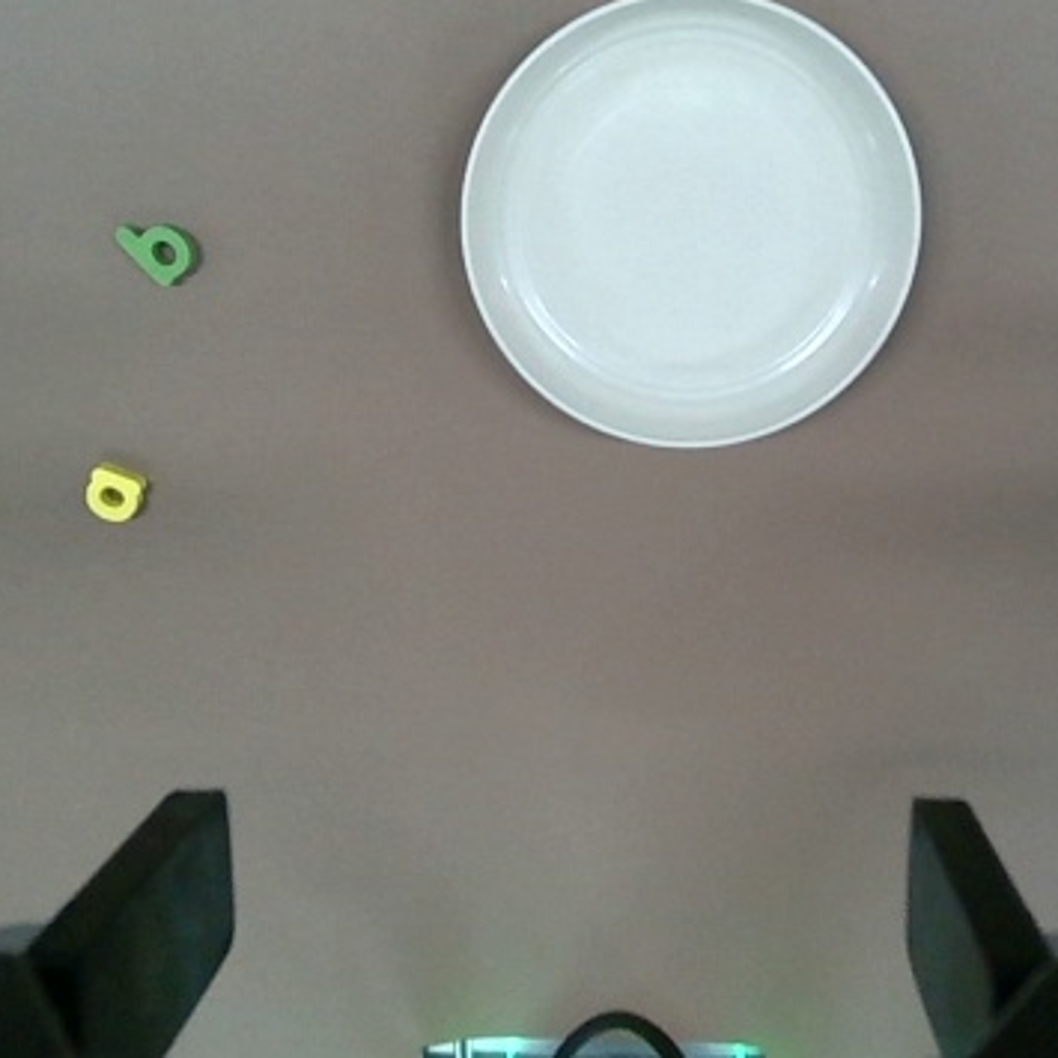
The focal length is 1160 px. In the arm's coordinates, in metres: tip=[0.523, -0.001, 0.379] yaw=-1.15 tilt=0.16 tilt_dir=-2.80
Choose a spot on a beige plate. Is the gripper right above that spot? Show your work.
Beige plate: pixel (692, 222)
Spot straight below the gripper: (634, 308)
Gap right in the picture ≈ 0.027 m
Gap up in the picture ≈ 0.038 m
Picture right, in the arm's axes = (cos(yaw), sin(yaw)) = (cos(-1.15), sin(-1.15)) = (0.408, -0.913)
Picture up, in the arm's axes = (-sin(yaw), cos(yaw)) = (0.913, 0.408)
Move = gap right · picture right + gap up · picture up = 0.027 · (0.408, -0.913) + 0.038 · (0.913, 0.408) = (0.046, -0.009) m
Goal = tip + move = (0.523, -0.001) + (0.046, -0.009) = (0.569, -0.010) m
Length of the move = √(0.046² + (-0.009)²) = 0.047 m
Lined up (within 0.02 m)? 0.047 ≥ 0.02, so no
